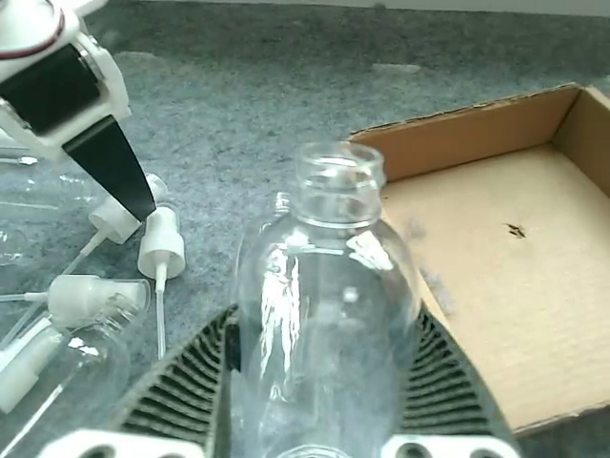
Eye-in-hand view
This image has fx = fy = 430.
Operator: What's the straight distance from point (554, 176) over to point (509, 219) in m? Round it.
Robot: 0.05 metres
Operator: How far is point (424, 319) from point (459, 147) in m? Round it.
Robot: 0.17 metres
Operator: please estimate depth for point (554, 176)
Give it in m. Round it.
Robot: 0.26 metres
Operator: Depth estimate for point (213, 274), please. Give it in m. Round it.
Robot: 0.23 metres
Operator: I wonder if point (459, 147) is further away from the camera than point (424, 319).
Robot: Yes
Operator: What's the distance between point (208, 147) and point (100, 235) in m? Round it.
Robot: 0.09 metres
